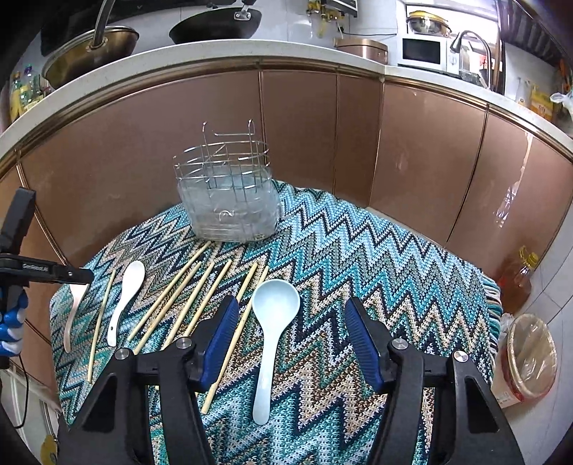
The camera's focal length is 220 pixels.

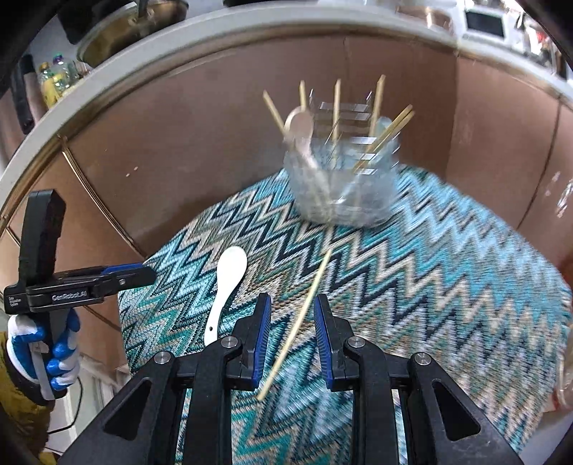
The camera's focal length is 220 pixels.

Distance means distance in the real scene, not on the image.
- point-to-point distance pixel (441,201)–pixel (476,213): 7.0 centimeters.
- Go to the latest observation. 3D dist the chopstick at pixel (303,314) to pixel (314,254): 8.5 centimeters.
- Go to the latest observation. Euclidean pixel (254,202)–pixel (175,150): 17.2 centimeters.
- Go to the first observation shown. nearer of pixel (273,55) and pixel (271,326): Pixel (271,326).
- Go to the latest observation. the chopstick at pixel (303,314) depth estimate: 23.2 centimeters.
